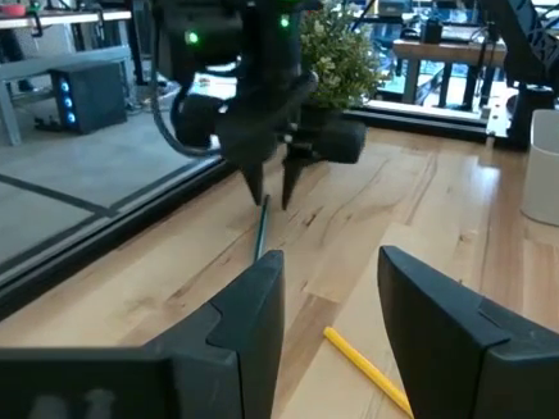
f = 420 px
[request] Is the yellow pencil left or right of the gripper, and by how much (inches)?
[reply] right 1.7
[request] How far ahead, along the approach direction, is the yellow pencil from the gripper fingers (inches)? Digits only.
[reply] 4.9
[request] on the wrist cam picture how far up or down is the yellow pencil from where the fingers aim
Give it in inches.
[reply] down 5.9
